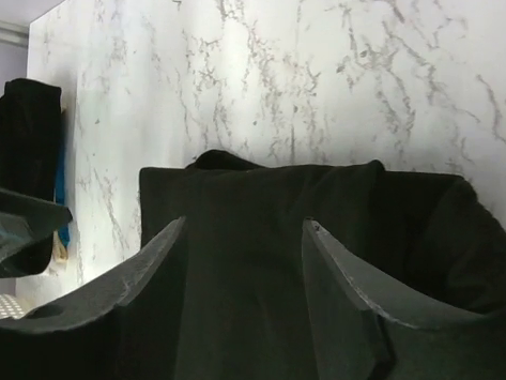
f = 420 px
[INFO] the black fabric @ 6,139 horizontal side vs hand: left
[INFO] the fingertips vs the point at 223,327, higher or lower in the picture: higher
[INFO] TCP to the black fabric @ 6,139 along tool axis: 0.269 m
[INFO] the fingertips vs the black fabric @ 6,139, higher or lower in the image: lower
